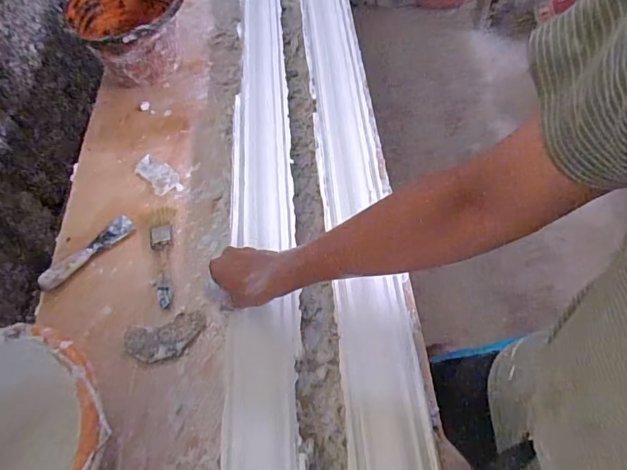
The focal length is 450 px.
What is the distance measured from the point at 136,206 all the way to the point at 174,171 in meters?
0.098

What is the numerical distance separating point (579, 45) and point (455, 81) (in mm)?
1879

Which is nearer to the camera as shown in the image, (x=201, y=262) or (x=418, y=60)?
(x=201, y=262)

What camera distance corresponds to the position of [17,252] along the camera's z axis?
48.36 inches

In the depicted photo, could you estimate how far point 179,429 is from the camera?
2.002ft

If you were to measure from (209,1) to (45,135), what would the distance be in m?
0.746

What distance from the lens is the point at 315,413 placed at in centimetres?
60.2

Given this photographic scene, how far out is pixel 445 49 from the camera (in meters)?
2.138

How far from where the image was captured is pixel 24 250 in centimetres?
124.8

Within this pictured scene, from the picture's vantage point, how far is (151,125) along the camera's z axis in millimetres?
931

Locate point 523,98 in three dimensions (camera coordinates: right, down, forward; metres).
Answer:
(0.850, -0.555, 1.822)

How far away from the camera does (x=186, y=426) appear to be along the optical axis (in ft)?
2.009

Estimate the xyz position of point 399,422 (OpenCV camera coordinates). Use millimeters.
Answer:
(107, 235, 568)

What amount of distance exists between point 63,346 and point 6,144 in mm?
1065

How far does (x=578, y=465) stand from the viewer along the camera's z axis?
351mm

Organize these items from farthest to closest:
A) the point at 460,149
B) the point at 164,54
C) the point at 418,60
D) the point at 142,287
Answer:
the point at 418,60, the point at 460,149, the point at 164,54, the point at 142,287

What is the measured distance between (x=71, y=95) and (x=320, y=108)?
4.025 feet

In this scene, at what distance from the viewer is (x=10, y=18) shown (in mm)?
1347

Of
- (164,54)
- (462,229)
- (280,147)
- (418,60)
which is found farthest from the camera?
(418,60)

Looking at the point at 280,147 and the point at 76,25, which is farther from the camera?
the point at 76,25

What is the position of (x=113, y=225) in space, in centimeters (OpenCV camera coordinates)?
(-35.5, -1.7, 78.3)

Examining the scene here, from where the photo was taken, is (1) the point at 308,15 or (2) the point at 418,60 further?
(2) the point at 418,60

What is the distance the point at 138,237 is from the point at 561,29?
0.683 metres
